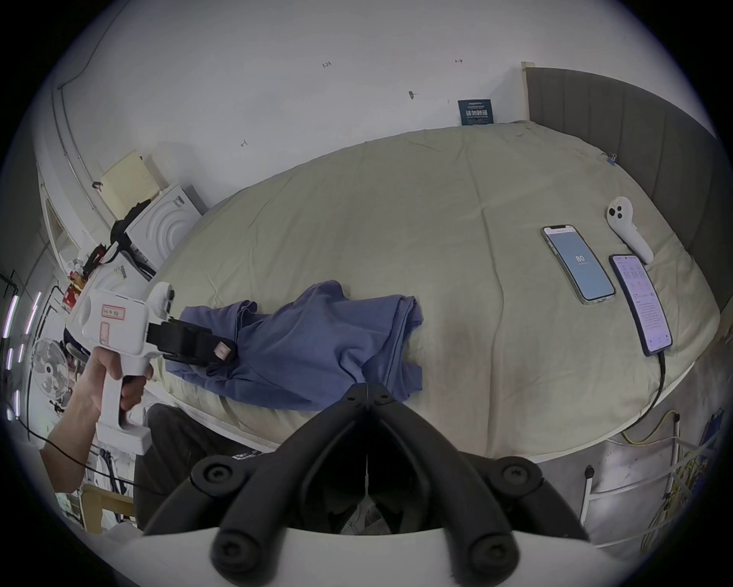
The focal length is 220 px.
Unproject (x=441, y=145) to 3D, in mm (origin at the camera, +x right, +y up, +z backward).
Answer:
(244, 481, -571)

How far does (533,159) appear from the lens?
1.244 feet

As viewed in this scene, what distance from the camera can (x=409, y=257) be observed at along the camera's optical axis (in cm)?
31.0

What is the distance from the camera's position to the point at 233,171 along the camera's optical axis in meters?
1.125

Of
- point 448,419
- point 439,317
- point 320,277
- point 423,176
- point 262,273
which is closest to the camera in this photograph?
point 448,419

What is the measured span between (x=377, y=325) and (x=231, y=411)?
0.242 meters

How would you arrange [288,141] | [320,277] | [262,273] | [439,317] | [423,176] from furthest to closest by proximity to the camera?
[288,141] > [423,176] > [262,273] > [320,277] > [439,317]

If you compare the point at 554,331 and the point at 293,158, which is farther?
the point at 293,158

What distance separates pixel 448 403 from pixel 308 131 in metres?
1.306

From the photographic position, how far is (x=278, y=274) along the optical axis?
0.384m

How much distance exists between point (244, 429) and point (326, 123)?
127.5cm

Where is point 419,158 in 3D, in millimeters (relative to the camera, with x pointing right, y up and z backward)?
(152, 386, -534)

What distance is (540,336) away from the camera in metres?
0.186

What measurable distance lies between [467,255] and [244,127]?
1.406 meters

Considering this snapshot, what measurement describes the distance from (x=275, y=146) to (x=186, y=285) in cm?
96.2

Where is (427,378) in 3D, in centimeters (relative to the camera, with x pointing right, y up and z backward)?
(6.1, -8.6, -20.4)

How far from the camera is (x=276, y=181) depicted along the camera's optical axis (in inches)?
34.86

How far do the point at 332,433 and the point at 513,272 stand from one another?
11.06 inches

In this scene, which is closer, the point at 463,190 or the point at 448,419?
the point at 448,419

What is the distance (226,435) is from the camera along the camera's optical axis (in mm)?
277

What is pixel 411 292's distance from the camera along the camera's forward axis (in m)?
0.273

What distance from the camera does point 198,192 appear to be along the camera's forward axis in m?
1.240

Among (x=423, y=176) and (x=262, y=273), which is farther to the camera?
(x=423, y=176)
